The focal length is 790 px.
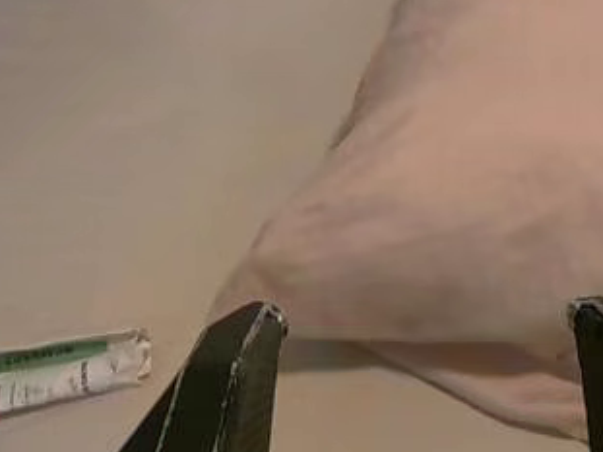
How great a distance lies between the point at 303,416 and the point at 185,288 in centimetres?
13.5

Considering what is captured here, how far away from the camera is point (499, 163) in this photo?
15.24 inches

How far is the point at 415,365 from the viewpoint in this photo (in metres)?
0.45

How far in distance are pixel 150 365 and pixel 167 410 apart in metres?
0.42

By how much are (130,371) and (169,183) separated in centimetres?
17.4

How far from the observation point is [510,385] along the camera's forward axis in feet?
1.39

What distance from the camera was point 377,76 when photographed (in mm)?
485

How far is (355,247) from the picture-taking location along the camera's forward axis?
1.302 feet

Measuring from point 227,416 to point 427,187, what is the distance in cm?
32.1

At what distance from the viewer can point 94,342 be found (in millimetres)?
510

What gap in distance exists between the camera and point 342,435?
1.438 ft

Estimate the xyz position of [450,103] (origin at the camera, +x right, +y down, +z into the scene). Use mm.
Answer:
(78, -64, 411)

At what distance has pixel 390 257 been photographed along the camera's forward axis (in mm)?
393

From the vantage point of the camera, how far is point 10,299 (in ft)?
1.83

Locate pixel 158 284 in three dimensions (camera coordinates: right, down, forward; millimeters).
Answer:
(-95, 39, 544)

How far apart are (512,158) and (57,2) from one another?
2.092 feet

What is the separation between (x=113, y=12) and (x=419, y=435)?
59.3 cm

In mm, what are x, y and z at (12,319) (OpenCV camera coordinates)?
(-190, 62, 544)
